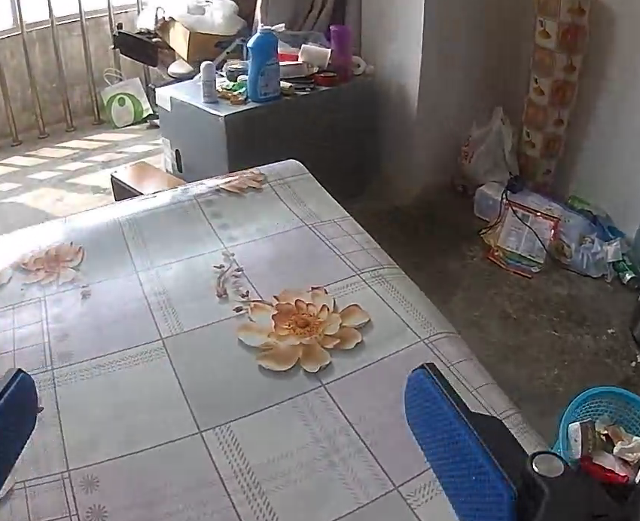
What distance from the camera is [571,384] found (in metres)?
0.946

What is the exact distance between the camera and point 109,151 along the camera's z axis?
1821mm

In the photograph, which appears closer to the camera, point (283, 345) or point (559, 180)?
point (283, 345)

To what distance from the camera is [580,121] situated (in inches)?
58.00

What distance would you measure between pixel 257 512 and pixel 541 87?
1.548m

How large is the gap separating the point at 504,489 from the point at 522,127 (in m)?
1.685

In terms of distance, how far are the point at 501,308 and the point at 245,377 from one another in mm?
965

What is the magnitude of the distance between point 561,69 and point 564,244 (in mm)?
561

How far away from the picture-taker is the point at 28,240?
18.29 inches

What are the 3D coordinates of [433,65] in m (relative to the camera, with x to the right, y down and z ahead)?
(0.374, -0.590, 1.325)

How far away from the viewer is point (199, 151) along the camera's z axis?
1173mm

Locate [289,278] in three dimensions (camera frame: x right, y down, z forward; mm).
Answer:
(-30, 17, 452)

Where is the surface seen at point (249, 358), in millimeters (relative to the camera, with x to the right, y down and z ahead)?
(-55, 79, 367)

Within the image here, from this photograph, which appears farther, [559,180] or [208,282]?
[559,180]

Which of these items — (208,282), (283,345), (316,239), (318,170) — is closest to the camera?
(283,345)

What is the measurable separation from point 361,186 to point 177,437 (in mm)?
1340

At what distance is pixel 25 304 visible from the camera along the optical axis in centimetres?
38.6

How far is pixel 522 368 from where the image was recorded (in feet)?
3.246

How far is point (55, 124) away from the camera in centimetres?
199.7

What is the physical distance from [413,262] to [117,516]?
3.709 feet

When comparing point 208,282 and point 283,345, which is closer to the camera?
point 283,345

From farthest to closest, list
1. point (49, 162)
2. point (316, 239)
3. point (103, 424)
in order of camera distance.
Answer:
1. point (49, 162)
2. point (316, 239)
3. point (103, 424)

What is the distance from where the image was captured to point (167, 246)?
0.477 meters
